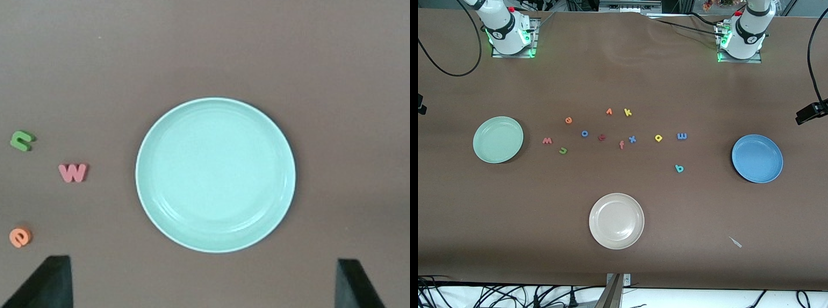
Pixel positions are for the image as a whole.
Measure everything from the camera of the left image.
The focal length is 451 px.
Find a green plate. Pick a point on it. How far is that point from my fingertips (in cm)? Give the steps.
Where the fingertips would meet: at (207, 268), depth ≈ 16.4 cm
Green plate: at (215, 174), depth ≈ 57.4 cm
Ahead = object depth - fingertip depth = 57.4 - 16.4 = 41.0 cm
Right of the fingertips ≈ -1.7 cm
Down from the fingertips ≈ 2.9 cm
Total distance = √(ahead² + right² + down²) = √(41.0² + (-1.7)² + 2.9²) = 41.1 cm
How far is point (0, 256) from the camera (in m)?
0.61
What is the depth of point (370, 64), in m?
0.55
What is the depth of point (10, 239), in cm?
60.6
